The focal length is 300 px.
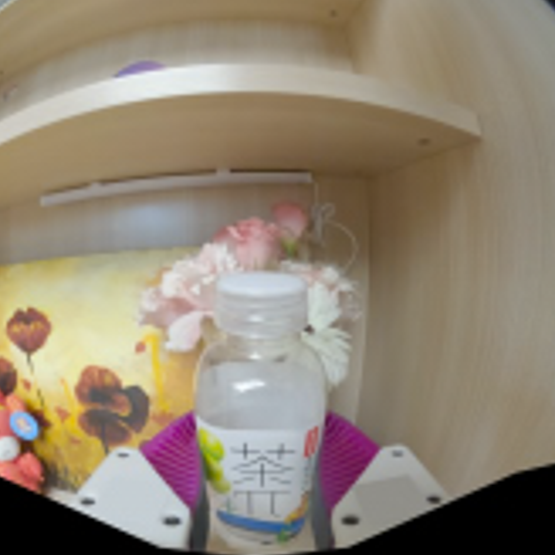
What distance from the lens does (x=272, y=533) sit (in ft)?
0.345

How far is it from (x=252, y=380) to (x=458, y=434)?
9.95 inches

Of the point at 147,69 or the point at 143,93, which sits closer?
the point at 143,93

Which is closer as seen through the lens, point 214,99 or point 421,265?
point 214,99

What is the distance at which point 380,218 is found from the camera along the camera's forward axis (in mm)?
396

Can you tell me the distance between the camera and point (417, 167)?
29.4 cm

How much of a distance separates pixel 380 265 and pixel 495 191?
0.770ft

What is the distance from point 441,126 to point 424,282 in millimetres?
173

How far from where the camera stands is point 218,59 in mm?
371

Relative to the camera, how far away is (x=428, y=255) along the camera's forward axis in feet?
0.961

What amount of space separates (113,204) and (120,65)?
25.7 centimetres

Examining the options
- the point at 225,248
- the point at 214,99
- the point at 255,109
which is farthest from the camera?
the point at 225,248

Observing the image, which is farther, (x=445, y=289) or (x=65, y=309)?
(x=65, y=309)

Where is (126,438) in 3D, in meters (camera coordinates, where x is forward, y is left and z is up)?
(0.330, 0.208, -0.225)

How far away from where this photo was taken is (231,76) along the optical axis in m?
0.152

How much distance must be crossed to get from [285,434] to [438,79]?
1.072 feet

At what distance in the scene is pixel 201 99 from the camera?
16.2 centimetres

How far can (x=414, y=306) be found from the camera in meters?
0.323

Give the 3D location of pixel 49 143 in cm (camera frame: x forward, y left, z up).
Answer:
(16.8, 18.4, 11.4)

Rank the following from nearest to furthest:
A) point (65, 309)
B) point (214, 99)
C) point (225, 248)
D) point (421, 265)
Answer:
1. point (214, 99)
2. point (225, 248)
3. point (421, 265)
4. point (65, 309)

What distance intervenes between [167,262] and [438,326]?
13.12 inches

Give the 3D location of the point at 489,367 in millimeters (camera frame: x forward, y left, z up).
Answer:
(194, -182, -73)

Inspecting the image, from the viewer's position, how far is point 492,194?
186 mm
